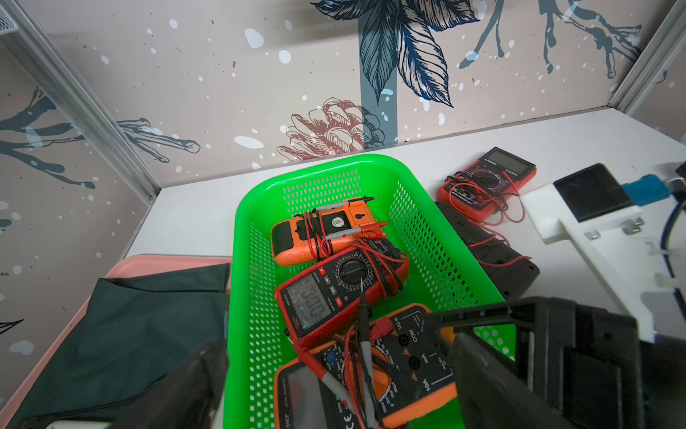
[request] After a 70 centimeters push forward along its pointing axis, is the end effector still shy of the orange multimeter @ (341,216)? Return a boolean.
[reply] false
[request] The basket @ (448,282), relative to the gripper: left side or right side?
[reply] Should be right.
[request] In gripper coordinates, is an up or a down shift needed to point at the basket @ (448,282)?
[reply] It's down.
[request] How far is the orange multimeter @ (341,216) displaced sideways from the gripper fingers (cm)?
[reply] About 0.5 centimeters right.
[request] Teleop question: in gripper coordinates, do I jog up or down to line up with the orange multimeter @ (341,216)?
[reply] Move down.
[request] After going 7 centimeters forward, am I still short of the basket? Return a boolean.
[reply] true
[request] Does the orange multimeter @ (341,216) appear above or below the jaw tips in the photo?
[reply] The orange multimeter @ (341,216) appears above the jaw tips in the photo.
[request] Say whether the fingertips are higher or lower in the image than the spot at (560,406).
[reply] The fingertips are higher in the image.
